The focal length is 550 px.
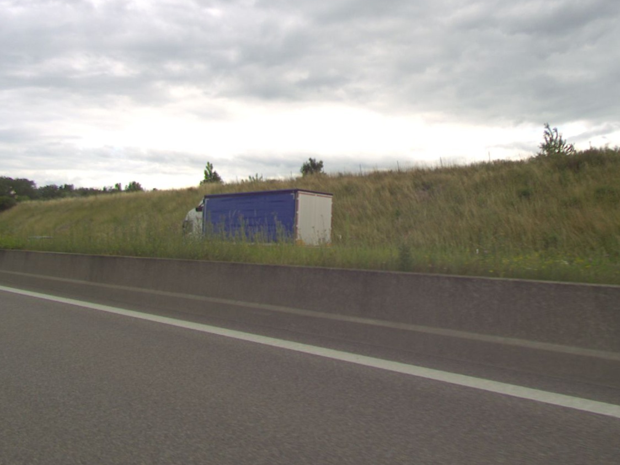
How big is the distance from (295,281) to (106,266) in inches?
232

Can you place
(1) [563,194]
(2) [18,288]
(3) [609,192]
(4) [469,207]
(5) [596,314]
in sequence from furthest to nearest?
(4) [469,207]
(1) [563,194]
(3) [609,192]
(2) [18,288]
(5) [596,314]

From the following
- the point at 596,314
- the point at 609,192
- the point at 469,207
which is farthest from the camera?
the point at 469,207

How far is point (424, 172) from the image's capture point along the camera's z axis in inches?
1995

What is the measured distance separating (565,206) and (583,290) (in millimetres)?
34228

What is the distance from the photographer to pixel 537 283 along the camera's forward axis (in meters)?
5.51

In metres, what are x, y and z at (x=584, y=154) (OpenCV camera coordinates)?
(21.44, -5.93, 41.52)

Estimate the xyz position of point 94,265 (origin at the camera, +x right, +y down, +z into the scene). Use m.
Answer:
(-4.77, 0.70, 12.65)

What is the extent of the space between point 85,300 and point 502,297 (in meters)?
9.18

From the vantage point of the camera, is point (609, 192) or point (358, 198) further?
point (609, 192)

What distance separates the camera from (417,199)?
46220 mm

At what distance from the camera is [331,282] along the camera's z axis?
7.53 meters

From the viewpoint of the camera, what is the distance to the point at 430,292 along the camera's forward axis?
21.0 feet

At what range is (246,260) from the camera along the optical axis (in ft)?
32.3

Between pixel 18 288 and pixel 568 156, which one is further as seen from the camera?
pixel 568 156

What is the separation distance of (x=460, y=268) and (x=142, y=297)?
6592 mm

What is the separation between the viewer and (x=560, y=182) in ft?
128

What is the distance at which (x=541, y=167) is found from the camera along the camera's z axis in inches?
1659

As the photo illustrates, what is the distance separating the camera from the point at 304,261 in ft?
28.8

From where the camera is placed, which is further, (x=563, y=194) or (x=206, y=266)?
(x=563, y=194)

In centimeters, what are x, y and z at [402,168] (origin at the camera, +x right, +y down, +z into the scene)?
(929, -619, 5389)

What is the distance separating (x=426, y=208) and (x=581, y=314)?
39.8m

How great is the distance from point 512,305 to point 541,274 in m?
0.60
